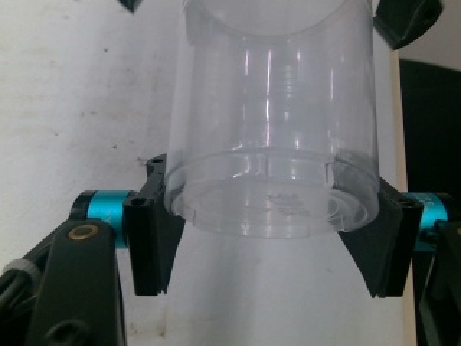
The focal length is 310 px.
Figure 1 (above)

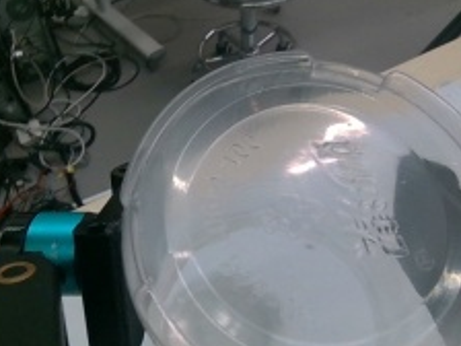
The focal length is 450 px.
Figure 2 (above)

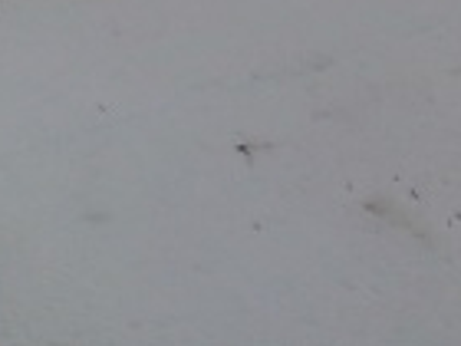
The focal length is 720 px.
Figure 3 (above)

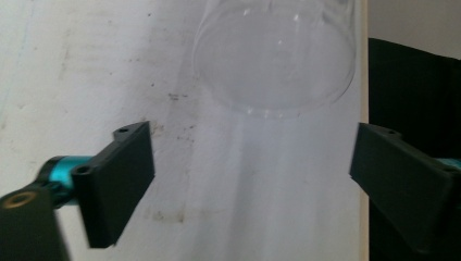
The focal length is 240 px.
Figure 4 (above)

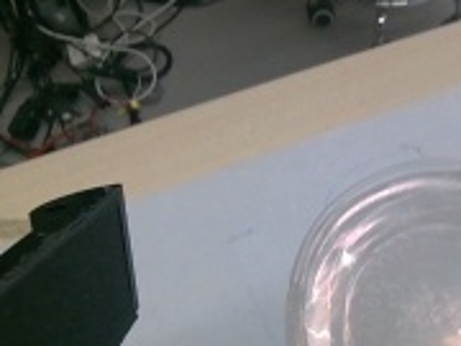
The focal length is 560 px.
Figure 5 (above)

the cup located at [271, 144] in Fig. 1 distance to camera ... 8 cm.
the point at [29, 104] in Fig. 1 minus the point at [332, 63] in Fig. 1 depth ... 12 cm.
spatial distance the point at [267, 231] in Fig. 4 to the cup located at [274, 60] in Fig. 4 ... 15 cm.
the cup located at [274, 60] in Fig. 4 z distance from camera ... 21 cm.
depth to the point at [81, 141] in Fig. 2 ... 140 cm.
